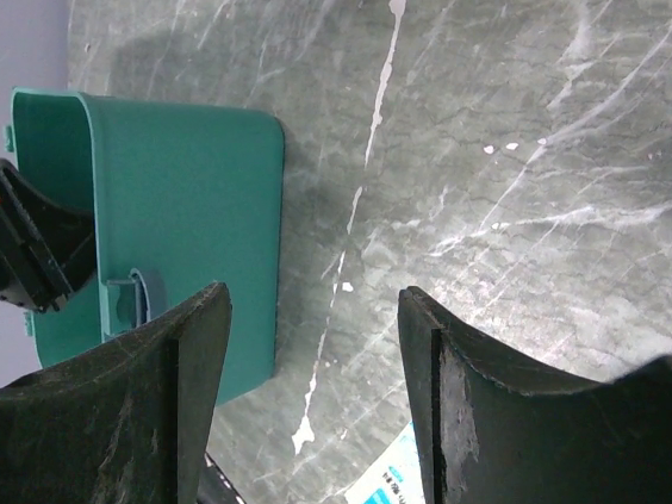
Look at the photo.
how far pixel (316, 256) from pixel (1, 166)
A: 194 mm
B: 101 mm
A: 194 mm
If I'm looking through this camera, how far away is pixel (1, 166)?
A: 173 mm
B: 266 mm
B: 266 mm
Using depth, how far is pixel (405, 303) from pixel (671, 302)?
A: 116 mm
B: 220 mm
A: 116 mm
From where this photo was taken, how far away is pixel (316, 256)?
A: 461 mm
B: 138 mm
C: 308 mm
D: 206 mm
C: 308 mm
How far back from the lens is pixel (671, 302)?
A: 175 mm
B: 254 mm
C: 370 mm
A: 175 mm
What depth does the camera see pixel (405, 303) at?
A: 129 mm
B: 92 mm
C: 46 mm
D: 65 mm
A: 129 mm
Between pixel (443, 69) and pixel (323, 14), what's closest to the camera?
A: pixel (443, 69)
B: pixel (323, 14)
A: pixel (443, 69)
distance camera pixel (349, 186)
A: 128 mm
B: 277 mm
B: 277 mm
